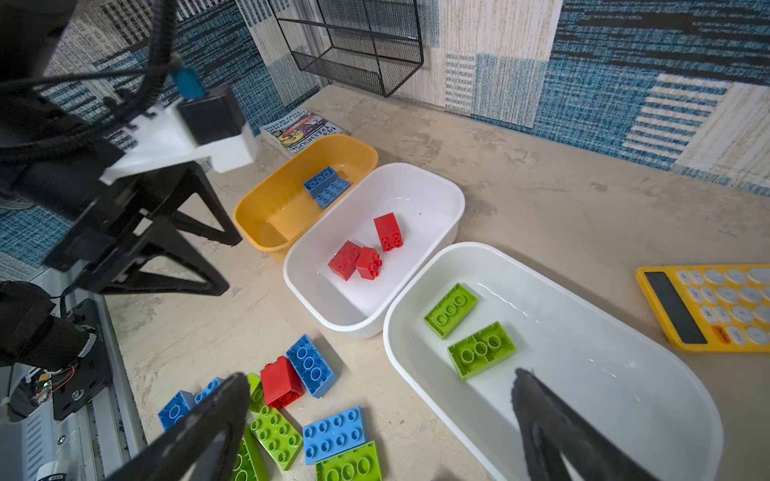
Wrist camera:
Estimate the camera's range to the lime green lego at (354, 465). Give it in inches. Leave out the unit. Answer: 10
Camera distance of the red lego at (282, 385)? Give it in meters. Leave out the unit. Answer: 0.31
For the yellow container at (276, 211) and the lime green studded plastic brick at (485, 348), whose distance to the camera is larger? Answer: yellow container
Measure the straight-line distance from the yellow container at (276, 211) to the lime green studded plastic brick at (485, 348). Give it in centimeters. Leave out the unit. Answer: 41
